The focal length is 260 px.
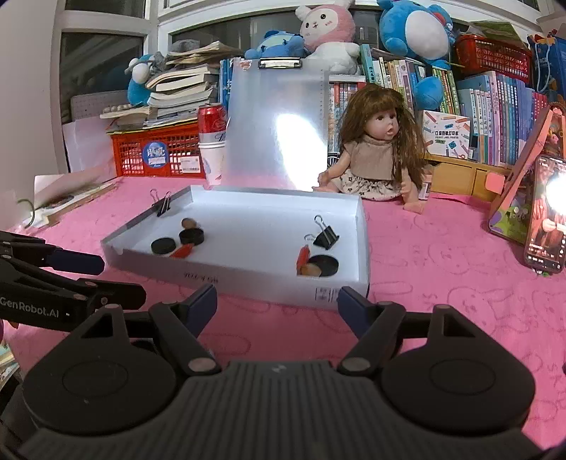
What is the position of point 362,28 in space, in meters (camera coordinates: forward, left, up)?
(0.575, -0.236, 0.566)

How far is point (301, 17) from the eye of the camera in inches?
23.44

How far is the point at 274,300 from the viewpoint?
23.1cm

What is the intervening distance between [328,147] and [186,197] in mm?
303

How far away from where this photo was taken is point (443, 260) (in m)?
0.290

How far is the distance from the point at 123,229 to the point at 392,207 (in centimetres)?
44.1

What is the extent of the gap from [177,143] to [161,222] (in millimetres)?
343

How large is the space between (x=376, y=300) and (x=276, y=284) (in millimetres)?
100

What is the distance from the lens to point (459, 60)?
0.467 m

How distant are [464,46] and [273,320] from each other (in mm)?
728

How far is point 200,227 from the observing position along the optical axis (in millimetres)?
374

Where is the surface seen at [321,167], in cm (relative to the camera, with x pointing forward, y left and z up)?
(52.6, -8.5, 11.8)

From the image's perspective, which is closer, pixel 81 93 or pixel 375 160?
pixel 375 160

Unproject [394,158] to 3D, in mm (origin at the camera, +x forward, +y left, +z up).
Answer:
(454, -216, 127)

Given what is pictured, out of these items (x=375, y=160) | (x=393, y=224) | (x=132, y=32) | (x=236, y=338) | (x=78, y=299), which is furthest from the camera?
(x=132, y=32)

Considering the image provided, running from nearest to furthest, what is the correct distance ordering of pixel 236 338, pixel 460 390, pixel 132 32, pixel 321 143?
pixel 460 390
pixel 236 338
pixel 321 143
pixel 132 32

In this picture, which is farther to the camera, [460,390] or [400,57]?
[400,57]

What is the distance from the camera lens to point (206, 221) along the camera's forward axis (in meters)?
0.390

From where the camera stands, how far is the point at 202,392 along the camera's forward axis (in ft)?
0.151

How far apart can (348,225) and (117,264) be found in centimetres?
31.4

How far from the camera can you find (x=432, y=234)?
35.6cm

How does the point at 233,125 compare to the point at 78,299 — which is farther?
the point at 233,125

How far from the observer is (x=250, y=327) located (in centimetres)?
20.8
